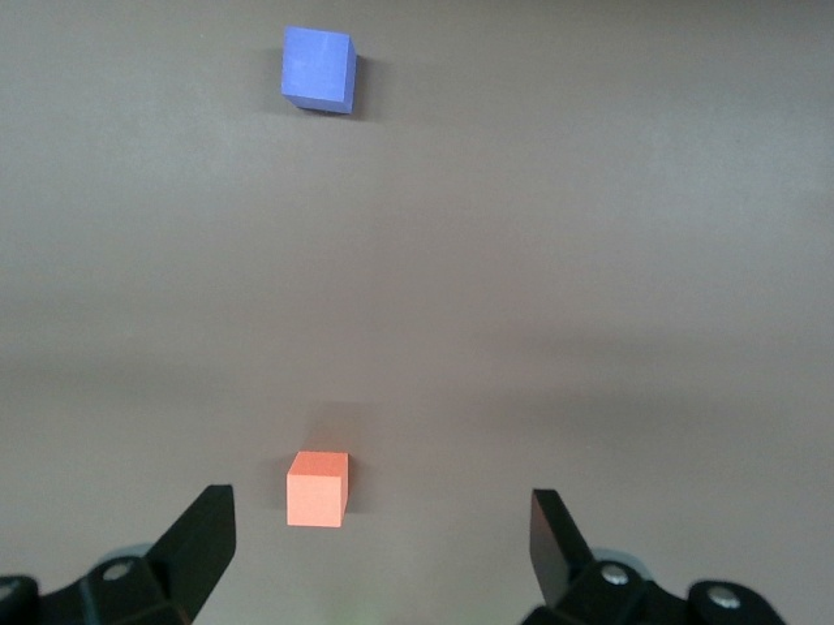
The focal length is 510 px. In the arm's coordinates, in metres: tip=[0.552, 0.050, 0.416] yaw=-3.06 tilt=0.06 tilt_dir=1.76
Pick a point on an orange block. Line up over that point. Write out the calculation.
Orange block: at (316, 490)
Spot straight below the gripper: (404, 301)
Error right in the picture ~ -0.102 m
Error up in the picture ~ -0.204 m
Picture right, in the arm's axes = (cos(yaw), sin(yaw)) = (cos(-3.06), sin(-3.06)) = (-0.997, -0.082)
Picture up, in the arm's axes = (-sin(yaw), cos(yaw)) = (0.082, -0.997)
Move = error right * picture right + error up * picture up = -0.102 * (-0.997, -0.082) + (-0.204) * (0.082, -0.997) = (0.085, 0.212) m
New position = tip + move = (0.552, 0.050) + (0.085, 0.212) = (0.637, 0.262) m
Distance to move = sqrt(0.085**2 + 0.212**2) = 0.228 m
Lined up to begin with (within 0.02 m)? 0.228 >= 0.02, so no
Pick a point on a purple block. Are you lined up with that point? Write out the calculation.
Purple block: at (319, 72)
Spot straight below the gripper: (404, 301)
Error right in the picture ~ -0.075 m
Error up in the picture ~ 0.228 m
Picture right, in the arm's axes = (cos(yaw), sin(yaw)) = (cos(-3.06), sin(-3.06)) = (-0.997, -0.082)
Picture up, in the arm's axes = (-sin(yaw), cos(yaw)) = (0.082, -0.997)
Move = error right * picture right + error up * picture up = -0.075 * (-0.997, -0.082) + 0.228 * (0.082, -0.997) = (0.093, -0.221) m
New position = tip + move = (0.552, 0.050) + (0.093, -0.221) = (0.645, -0.171) m
Distance to move = sqrt(0.093**2 + (-0.221)**2) = 0.240 m
Lined up (within 0.02 m)? 0.240 >= 0.02, so no
